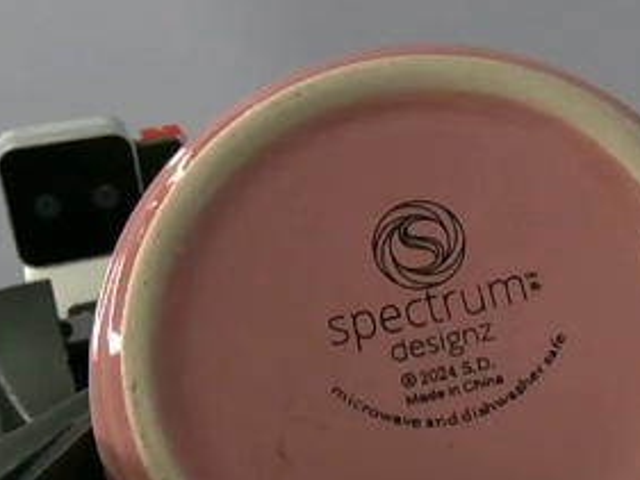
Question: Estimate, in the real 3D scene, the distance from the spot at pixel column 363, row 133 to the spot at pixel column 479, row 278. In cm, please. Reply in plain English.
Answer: About 2.4 cm, straight-line.

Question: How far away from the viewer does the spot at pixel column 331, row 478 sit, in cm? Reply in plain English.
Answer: I'd say 10.0 cm.

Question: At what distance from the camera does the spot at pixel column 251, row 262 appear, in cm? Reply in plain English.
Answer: I'd estimate 11.0 cm.

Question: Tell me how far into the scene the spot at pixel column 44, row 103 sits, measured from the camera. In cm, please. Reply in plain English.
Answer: Roughly 62.0 cm from the viewpoint.

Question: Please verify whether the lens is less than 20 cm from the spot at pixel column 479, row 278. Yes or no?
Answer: Yes

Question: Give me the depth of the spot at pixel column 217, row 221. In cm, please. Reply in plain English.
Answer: Depth: 11.1 cm.

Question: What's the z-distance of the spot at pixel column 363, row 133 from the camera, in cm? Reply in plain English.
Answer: Its depth is about 11.3 cm.

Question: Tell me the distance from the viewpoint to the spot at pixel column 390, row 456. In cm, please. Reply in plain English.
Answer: Looks like 10.0 cm.

